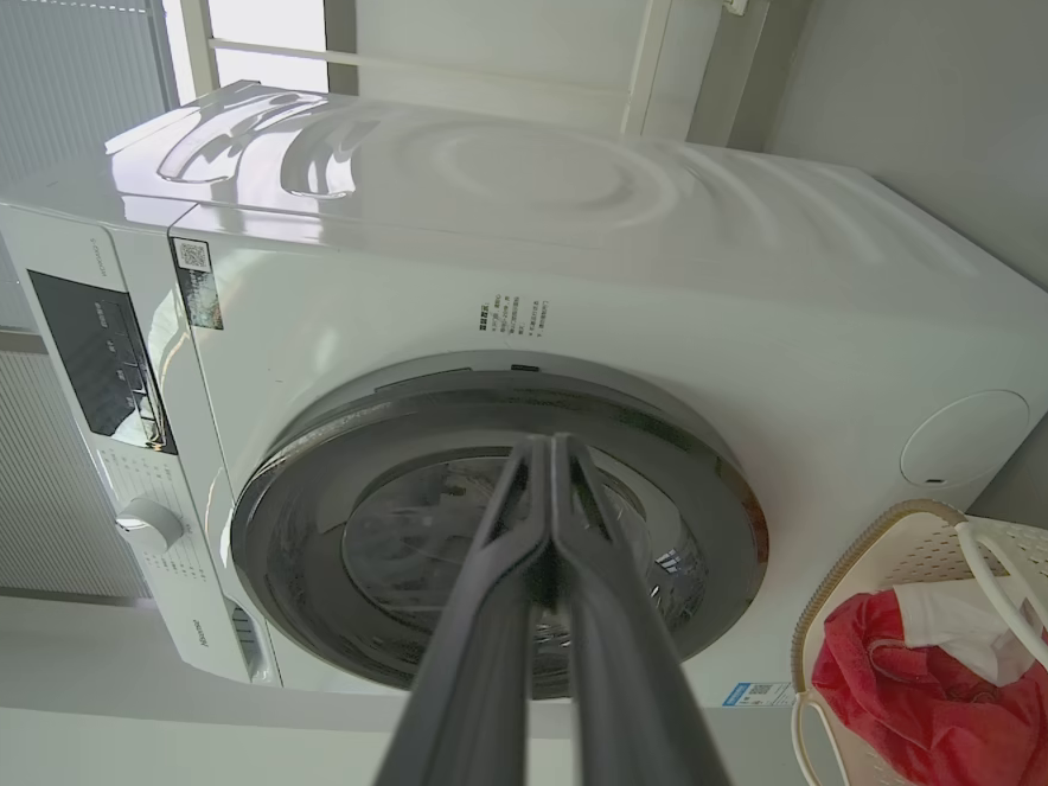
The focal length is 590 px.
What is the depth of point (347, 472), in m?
0.464
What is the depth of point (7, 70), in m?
1.201
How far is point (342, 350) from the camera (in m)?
0.433
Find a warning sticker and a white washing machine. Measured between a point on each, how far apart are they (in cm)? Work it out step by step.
Warning sticker: at (513, 315), depth ≈ 42.0 cm
White washing machine: at (356, 286), depth ≈ 40.4 cm
Gap in the image plane ≈ 11.0 cm
Depth gap = 42.0 − 40.4 = 1.6 cm
Distance = √(gap in the image plane² + depth gap²) = √(11.0² + 1.6²) = 11.1 cm
